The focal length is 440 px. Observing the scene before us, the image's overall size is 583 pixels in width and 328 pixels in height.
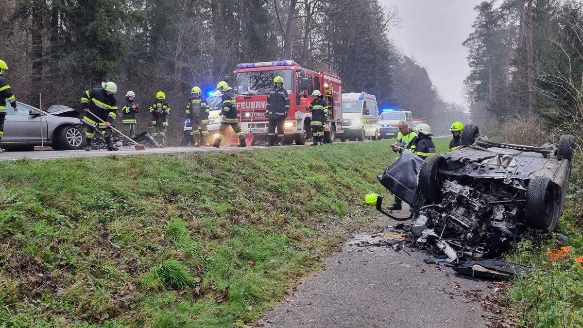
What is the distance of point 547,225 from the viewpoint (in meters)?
6.11

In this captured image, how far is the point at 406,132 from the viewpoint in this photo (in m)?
9.45

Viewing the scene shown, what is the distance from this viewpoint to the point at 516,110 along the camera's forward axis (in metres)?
24.9

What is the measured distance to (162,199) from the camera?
5602 mm

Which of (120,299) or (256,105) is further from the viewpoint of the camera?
(256,105)

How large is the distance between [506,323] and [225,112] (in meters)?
9.02

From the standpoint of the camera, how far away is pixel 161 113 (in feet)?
50.9

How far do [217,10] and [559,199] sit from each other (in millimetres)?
24211

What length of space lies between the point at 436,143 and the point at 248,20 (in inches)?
618

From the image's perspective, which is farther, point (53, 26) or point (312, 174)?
point (53, 26)

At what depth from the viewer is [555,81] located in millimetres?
8859

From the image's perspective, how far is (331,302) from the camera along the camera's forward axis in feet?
15.3

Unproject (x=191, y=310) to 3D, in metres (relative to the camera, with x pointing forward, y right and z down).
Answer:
(3.92, -0.90, 1.31)

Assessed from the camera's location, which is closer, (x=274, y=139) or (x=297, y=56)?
(x=274, y=139)

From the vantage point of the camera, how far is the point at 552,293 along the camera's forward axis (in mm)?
4223

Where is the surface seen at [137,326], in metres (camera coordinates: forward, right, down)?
(3.52, -1.24, 1.31)

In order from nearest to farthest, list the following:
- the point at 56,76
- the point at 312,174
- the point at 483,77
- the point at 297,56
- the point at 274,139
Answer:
the point at 312,174, the point at 274,139, the point at 56,76, the point at 297,56, the point at 483,77

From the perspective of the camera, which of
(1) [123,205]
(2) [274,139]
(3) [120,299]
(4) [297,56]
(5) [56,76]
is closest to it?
(3) [120,299]

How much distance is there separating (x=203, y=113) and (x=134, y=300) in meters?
11.1

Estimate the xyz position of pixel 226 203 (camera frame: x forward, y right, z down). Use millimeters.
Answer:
(6461, -957, 588)

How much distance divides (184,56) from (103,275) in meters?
22.0

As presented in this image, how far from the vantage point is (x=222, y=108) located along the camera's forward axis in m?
12.1

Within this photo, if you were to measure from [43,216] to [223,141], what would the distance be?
1044 cm
